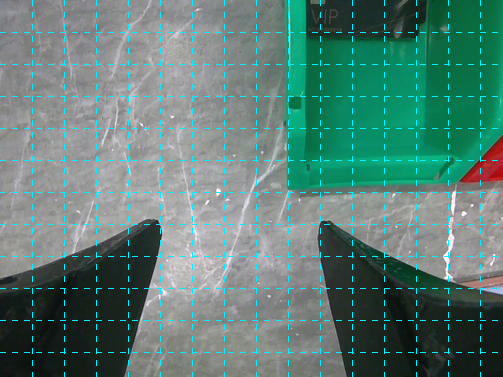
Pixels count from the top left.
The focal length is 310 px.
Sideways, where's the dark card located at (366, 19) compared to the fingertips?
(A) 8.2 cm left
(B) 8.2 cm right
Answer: (B) 8.2 cm right
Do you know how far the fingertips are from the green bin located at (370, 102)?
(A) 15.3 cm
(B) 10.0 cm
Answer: (A) 15.3 cm
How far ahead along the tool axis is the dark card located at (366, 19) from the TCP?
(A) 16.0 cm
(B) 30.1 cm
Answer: (A) 16.0 cm
